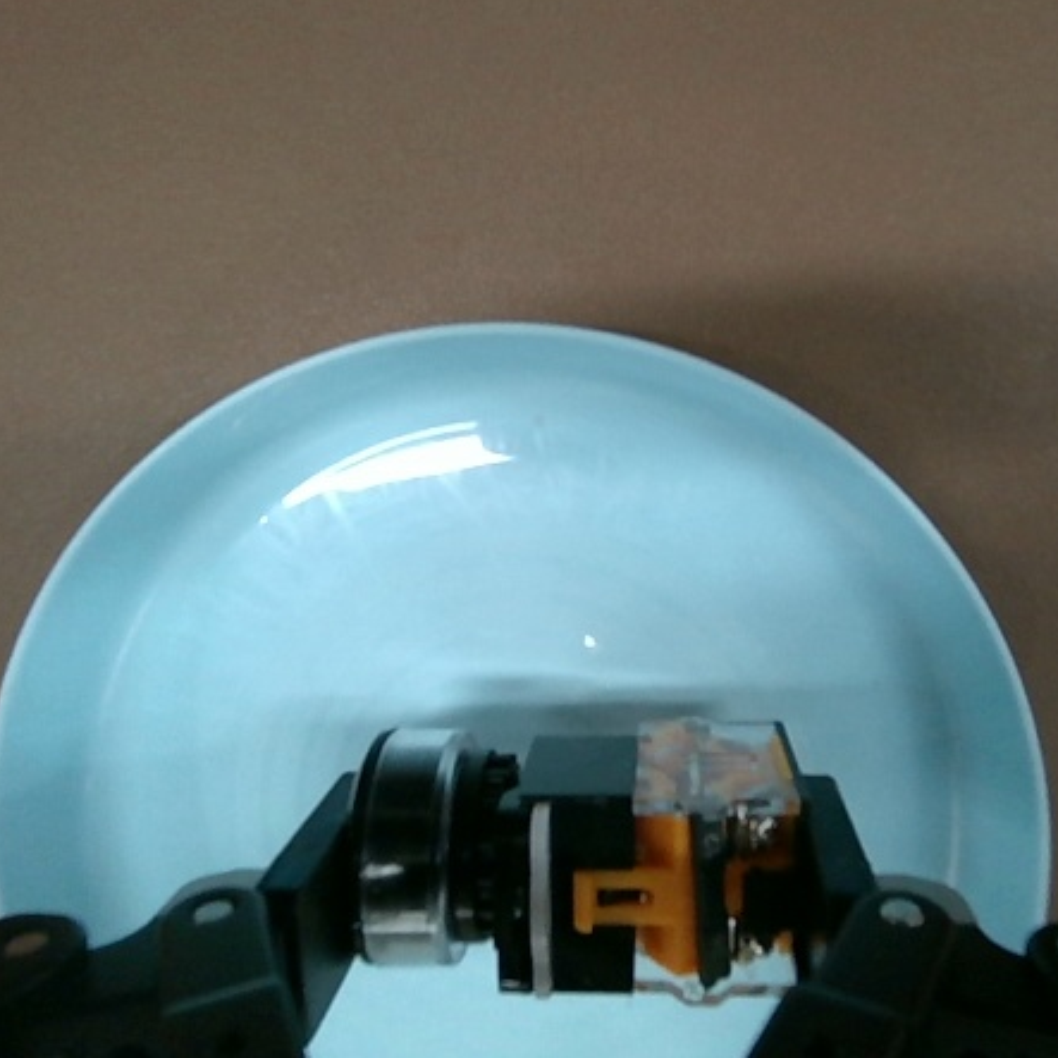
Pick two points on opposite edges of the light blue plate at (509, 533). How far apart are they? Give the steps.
Actual size: about 16.4 cm
Edge pixels: (25, 631), (1000, 636)
Apparent size = sqrt((1000 - 25)^2 + (636 - 631)^2) = 975 px
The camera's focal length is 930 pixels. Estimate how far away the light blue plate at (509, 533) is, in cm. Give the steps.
Distance from the camera = focal length * actual size / apparent size = 930 * 16.4 / 975 = 15.6 cm
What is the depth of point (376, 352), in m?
0.150
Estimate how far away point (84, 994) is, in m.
0.103
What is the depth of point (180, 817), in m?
0.169
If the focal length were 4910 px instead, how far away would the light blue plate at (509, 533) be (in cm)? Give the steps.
Distance from the camera = focal length * actual size / apparent size = 4910 * 16.4 / 975 = 82.6 cm
